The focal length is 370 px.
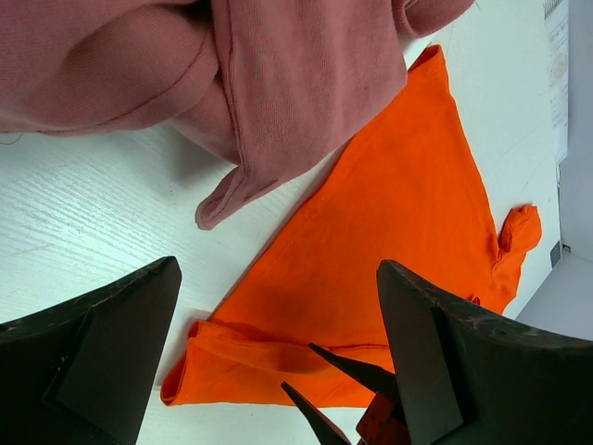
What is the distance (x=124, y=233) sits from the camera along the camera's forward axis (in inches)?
8.51

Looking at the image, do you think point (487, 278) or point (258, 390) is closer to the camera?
point (258, 390)

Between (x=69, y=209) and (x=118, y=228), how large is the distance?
0.091ft

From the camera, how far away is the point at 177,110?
0.367ft

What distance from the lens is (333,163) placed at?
28.8 centimetres

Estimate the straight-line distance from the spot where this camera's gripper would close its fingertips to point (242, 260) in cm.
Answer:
13.3

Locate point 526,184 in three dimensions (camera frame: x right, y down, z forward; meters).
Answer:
(0.349, -0.060, 0.529)

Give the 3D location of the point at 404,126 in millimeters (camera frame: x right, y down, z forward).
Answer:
(100, -86, 315)

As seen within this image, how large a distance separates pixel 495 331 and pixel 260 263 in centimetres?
22.6

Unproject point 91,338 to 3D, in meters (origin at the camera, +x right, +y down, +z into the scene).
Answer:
(-0.048, 0.027, 0.086)

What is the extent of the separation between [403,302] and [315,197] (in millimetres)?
181

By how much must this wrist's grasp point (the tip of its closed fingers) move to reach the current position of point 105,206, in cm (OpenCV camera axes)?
(-9.8, -2.8, 5.3)

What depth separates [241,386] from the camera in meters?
0.34

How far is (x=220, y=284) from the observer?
277 millimetres

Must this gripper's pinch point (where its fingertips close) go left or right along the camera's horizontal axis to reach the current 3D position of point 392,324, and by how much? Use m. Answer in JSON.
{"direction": "right", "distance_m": 0.041}

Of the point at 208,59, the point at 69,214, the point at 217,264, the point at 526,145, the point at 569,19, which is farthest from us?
the point at 526,145

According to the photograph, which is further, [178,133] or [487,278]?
[487,278]

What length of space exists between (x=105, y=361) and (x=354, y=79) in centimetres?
13.4

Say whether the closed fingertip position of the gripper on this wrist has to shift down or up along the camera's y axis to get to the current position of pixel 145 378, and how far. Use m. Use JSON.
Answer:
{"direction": "down", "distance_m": 0.033}

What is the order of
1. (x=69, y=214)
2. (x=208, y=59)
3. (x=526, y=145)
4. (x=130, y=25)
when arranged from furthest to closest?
1. (x=526, y=145)
2. (x=69, y=214)
3. (x=208, y=59)
4. (x=130, y=25)

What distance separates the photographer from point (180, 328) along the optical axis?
0.27 meters

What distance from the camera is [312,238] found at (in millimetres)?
313

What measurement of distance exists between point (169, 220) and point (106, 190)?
1.65 inches

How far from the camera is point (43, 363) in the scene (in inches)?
2.76

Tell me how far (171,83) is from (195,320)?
211 mm

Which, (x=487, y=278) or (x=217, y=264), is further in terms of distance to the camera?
(x=487, y=278)

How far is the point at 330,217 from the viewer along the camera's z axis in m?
0.31
